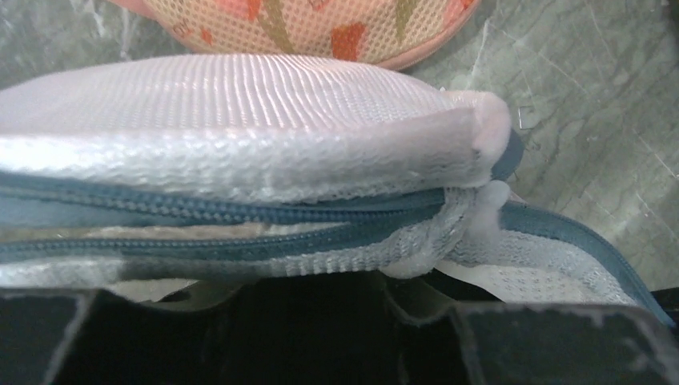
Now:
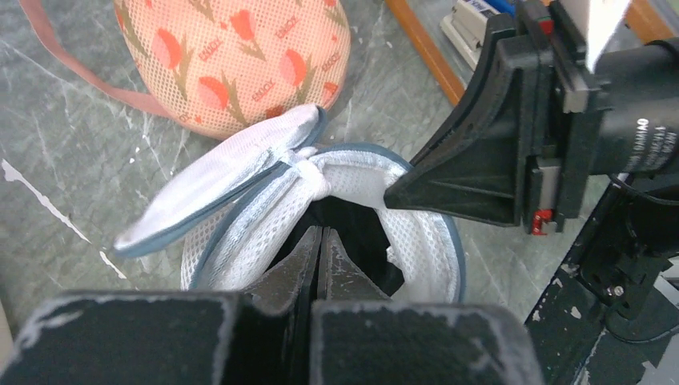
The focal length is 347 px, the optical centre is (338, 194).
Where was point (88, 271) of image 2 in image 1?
hidden
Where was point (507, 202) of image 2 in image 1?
moved
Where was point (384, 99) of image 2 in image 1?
[551, 26]
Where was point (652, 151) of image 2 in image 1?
out of view
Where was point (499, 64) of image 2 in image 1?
moved
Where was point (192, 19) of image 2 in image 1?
out of view
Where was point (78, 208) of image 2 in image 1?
hidden
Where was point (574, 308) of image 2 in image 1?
out of view
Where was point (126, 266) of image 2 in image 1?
hidden
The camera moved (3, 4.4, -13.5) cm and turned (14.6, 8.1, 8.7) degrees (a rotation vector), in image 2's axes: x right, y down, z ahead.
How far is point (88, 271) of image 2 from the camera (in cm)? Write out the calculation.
Match in image 1: hidden, so can't triangulate
Depth by eye ≈ 27.3 cm
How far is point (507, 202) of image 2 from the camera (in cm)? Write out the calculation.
Match in image 1: it moved, so can't triangulate
Depth by eye ≈ 19.5 cm
